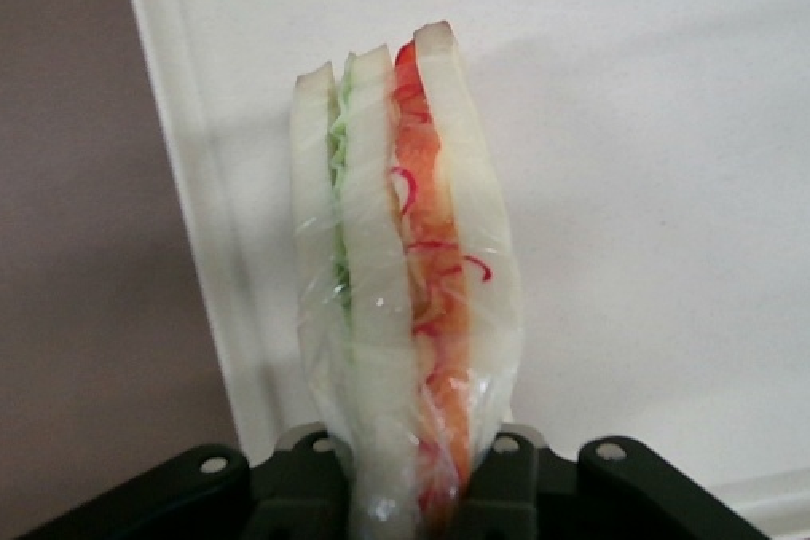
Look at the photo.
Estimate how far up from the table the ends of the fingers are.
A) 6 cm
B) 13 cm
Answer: A)
